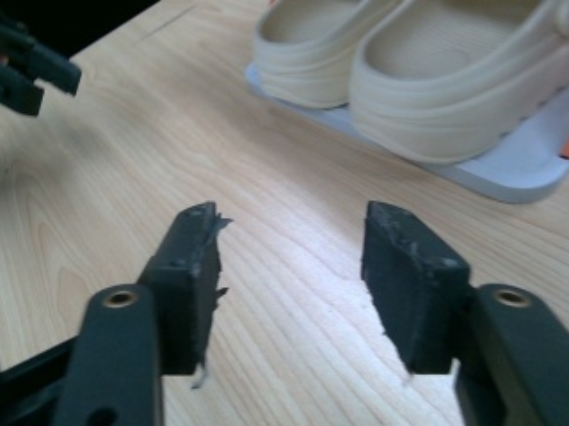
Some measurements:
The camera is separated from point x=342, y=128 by 267 mm.
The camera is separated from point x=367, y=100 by 206 mm.
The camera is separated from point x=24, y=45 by 281 mm.
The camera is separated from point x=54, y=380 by 62 mm.
